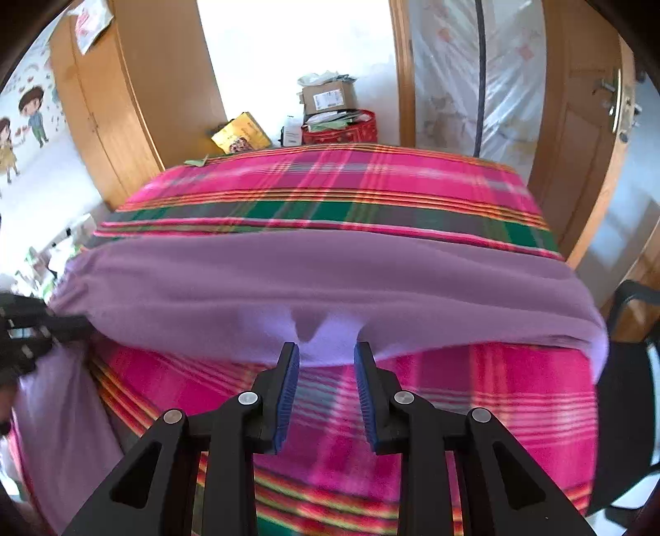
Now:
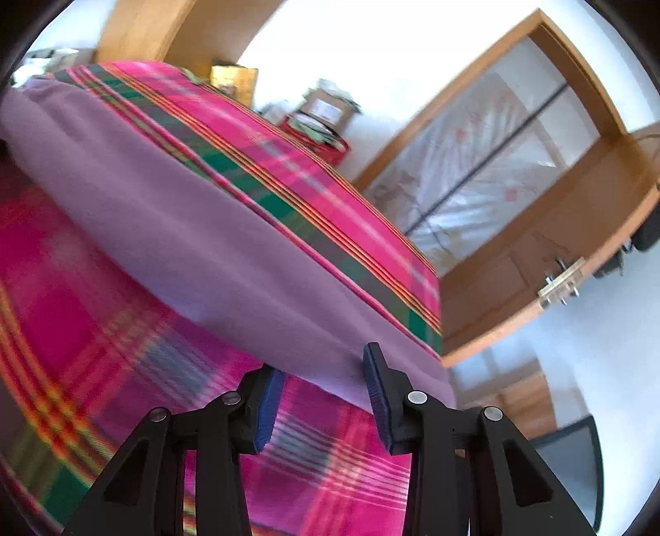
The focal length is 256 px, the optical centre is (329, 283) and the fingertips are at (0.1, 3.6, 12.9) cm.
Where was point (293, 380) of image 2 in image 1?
[413, 355]
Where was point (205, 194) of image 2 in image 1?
[265, 244]
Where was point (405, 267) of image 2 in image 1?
[481, 184]
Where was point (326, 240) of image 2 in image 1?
[391, 209]
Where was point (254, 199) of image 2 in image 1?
[311, 218]
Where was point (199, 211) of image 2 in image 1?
[266, 263]
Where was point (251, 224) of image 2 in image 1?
[317, 240]
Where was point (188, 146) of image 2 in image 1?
[231, 216]
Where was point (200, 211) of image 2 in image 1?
[267, 262]
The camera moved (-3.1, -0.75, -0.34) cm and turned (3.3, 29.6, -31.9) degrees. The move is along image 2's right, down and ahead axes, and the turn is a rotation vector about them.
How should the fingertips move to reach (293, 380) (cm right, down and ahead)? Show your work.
Match in image 1: (413, 355)
Lens distortion: too large to triangulate
Estimated depth: about 13.8 cm
Right of the camera: about -2.1 cm
Down from the camera: about 5.6 cm
Offset = (right, down, depth) - fingertips = (-2.1, 5.6, 13.8) - (0.1, 3.6, 12.9) = (-2.2, 2.0, 0.9) cm
Would the fingertips close on that exact spot? no
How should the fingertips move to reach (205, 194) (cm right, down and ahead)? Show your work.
Match in image 1: (265, 244)
Lens distortion: too large to triangulate
Estimated depth: about 14.6 cm
Right of the camera: about -8.2 cm
Down from the camera: about -5.8 cm
Offset = (right, down, depth) - fingertips = (-8.2, -5.8, 14.6) - (0.1, 3.6, 12.9) = (-8.3, -9.4, 1.7) cm
Would the fingertips close on that exact spot? no
